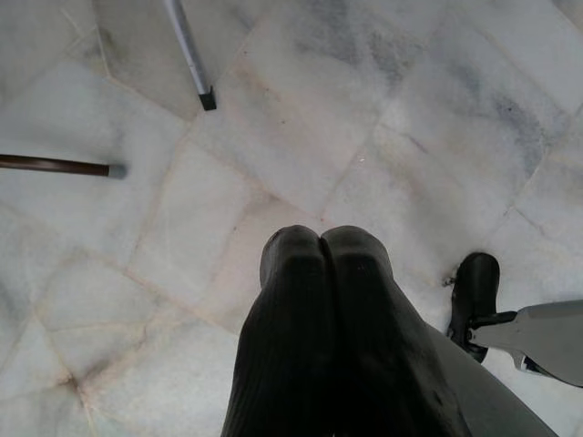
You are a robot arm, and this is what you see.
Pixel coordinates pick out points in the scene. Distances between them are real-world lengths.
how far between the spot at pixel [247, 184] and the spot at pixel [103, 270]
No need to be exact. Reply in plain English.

Around 0.30 meters, point to point.

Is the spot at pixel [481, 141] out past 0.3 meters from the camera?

yes

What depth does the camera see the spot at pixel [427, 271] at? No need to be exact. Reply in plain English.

Looks like 0.65 meters.

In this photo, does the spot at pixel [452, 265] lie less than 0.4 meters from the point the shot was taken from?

no

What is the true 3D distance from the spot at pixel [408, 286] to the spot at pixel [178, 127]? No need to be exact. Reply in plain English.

Best guess: 0.49 meters.

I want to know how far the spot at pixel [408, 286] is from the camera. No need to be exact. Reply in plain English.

Around 0.65 meters.

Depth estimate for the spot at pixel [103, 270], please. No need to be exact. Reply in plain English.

The depth is 0.65 meters.

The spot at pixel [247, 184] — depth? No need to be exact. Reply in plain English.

The camera is 0.64 meters from the spot at pixel [247, 184].

